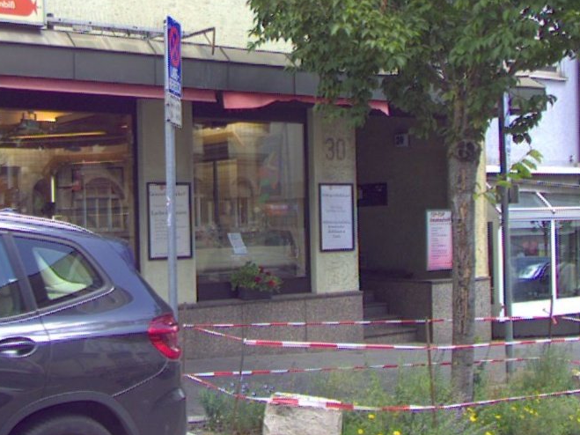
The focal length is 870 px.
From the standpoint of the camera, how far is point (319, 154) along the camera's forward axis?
475 inches

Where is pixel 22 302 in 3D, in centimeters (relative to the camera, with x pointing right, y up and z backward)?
(-130, -40, -409)

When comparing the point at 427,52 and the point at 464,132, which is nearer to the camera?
the point at 464,132

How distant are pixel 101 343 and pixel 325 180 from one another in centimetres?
799

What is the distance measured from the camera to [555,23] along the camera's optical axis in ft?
25.0

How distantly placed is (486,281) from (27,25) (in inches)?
351

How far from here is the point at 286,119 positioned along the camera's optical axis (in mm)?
11852

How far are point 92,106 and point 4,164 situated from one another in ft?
21.6

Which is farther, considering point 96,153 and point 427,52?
point 96,153

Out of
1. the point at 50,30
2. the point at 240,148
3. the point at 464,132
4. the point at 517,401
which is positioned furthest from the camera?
the point at 240,148

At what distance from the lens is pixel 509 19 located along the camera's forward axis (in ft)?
23.0

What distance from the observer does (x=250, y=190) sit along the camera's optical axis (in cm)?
1269

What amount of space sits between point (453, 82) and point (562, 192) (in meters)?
8.94

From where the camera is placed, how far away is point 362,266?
15421mm

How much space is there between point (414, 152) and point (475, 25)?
768 centimetres

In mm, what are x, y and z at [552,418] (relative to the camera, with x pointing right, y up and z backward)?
(1964, -1503, -7345)

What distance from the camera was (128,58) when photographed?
28.7 ft

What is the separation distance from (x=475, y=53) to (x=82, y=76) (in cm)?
365

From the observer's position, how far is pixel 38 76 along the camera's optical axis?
8110 millimetres

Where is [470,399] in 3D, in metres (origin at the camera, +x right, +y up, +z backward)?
(1.36, -1.37, -7.27)

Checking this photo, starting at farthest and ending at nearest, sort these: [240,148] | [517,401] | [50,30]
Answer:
[240,148] > [50,30] > [517,401]

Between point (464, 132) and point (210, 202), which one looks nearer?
point (464, 132)

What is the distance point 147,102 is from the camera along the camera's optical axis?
33.4 feet
